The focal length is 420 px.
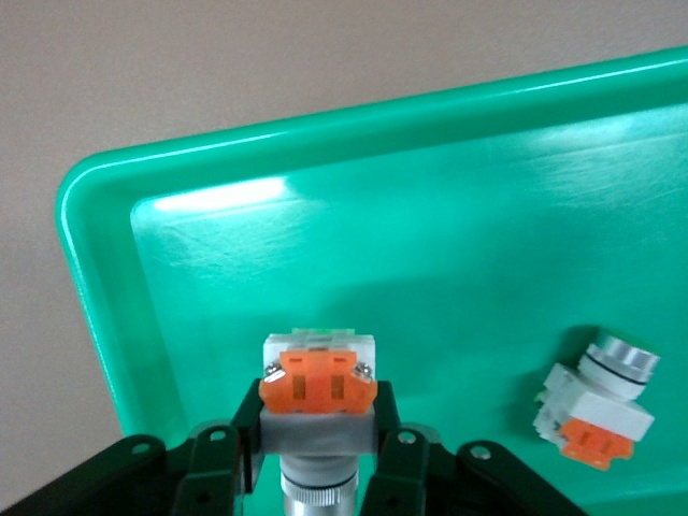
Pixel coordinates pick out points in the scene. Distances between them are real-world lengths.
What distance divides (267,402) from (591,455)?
165mm

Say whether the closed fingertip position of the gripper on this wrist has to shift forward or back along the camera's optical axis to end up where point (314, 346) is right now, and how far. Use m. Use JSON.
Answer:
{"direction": "back", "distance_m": 0.031}

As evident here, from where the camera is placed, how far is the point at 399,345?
218mm

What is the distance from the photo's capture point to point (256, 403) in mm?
138

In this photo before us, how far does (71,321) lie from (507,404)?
23.7cm

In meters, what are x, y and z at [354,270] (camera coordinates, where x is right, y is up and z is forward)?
(0.003, -0.004, 0.210)

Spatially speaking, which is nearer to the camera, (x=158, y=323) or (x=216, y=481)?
(x=216, y=481)

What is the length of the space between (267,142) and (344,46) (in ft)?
0.195

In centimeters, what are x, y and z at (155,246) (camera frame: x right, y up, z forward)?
(-9.6, 0.8, 20.7)

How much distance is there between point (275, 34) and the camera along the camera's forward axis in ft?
0.615

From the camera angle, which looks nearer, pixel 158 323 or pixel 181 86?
pixel 181 86

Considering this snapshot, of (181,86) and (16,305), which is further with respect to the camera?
(16,305)

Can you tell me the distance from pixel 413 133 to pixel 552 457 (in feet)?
0.637

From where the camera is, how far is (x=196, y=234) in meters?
0.206

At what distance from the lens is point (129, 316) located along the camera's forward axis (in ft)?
0.663

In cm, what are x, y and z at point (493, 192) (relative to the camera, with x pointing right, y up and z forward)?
(7.1, 3.4, 20.2)

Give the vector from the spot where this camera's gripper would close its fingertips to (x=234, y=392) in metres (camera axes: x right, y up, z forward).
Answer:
(-0.050, -0.008, 0.060)

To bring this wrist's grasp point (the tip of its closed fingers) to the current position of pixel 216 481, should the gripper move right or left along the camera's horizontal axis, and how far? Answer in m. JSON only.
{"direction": "left", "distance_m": 0.018}

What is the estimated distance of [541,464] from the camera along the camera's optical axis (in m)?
0.234

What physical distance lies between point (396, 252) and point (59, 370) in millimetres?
191

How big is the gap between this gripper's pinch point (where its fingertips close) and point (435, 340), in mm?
81

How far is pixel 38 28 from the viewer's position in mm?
187

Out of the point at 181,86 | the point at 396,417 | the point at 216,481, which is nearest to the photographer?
the point at 216,481

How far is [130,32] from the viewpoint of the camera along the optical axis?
187 millimetres

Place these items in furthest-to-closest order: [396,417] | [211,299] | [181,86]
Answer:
[211,299] → [181,86] → [396,417]

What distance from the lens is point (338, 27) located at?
0.613 feet

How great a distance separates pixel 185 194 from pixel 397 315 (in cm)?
12.1
